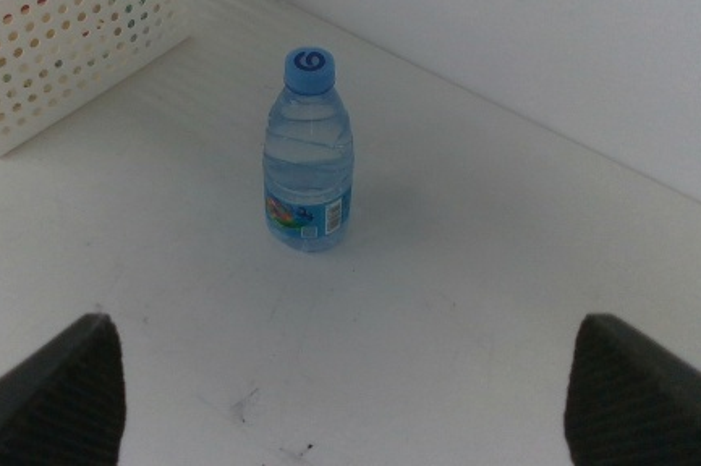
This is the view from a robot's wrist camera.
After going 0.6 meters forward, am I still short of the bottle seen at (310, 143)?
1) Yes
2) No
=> 2)
